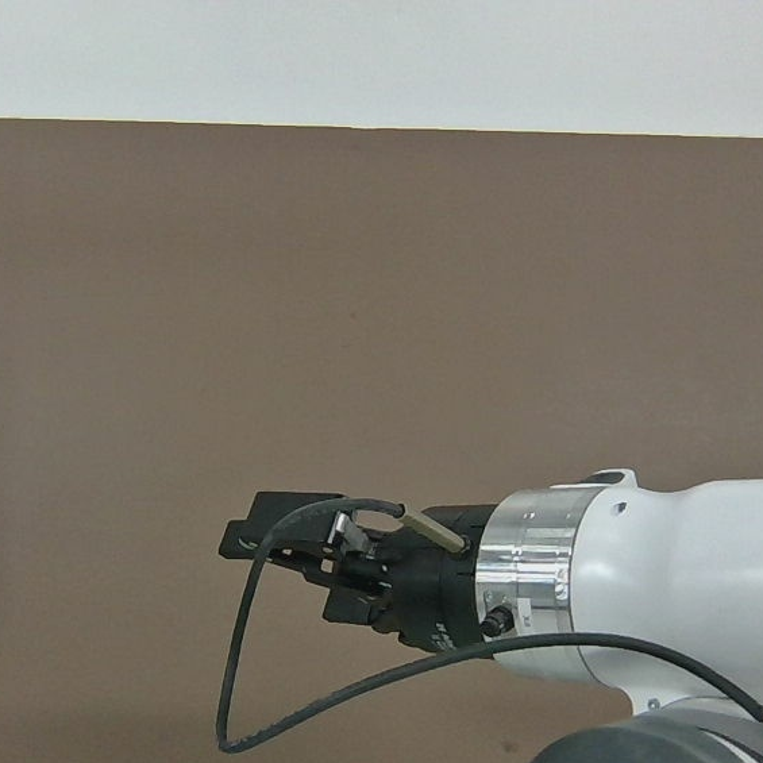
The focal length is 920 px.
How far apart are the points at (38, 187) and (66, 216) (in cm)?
4.2
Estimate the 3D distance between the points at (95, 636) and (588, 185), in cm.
65.3
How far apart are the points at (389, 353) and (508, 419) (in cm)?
13.2
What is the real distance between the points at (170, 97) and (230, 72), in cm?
6.6
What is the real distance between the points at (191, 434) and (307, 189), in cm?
27.4
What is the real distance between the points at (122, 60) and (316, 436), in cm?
43.6
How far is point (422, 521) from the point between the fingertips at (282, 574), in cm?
12.9
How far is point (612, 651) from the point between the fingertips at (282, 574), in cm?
23.3
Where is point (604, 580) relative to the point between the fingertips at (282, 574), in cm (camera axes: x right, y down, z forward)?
14.3, -1.5, -18.4
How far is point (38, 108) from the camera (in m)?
0.929
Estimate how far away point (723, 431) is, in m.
0.895
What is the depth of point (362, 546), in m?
0.462
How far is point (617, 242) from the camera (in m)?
0.924
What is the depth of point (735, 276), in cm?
92.2
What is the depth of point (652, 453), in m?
0.890
